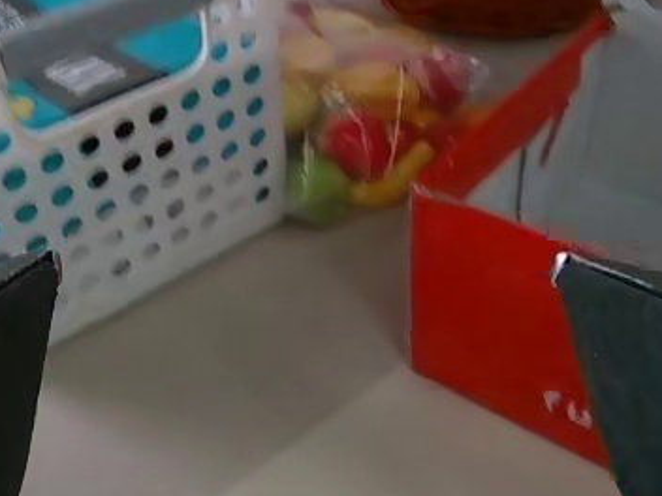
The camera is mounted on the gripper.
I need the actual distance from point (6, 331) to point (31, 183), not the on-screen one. Looks like 18.3cm.
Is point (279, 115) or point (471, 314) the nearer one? Pretty sure it's point (471, 314).
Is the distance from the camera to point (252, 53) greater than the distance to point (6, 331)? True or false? True.
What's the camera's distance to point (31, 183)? Estimated at 24.5cm.
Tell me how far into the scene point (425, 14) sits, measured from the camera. It's roughly 49.8cm from the lens.
